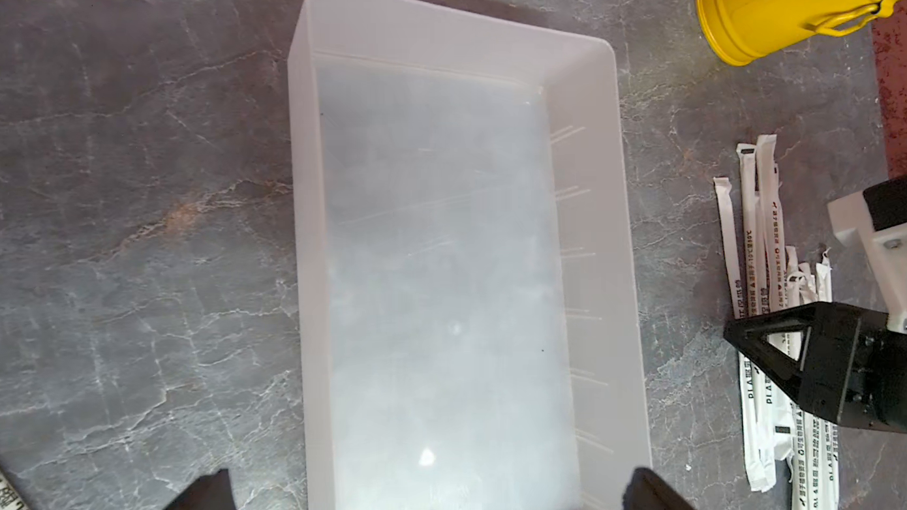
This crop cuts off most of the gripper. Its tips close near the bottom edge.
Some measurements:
the storage box seen at x=475, y=400 left-right relation to gripper: right
camera-to-storage box seen at x=475, y=400 distance: 0.250 meters
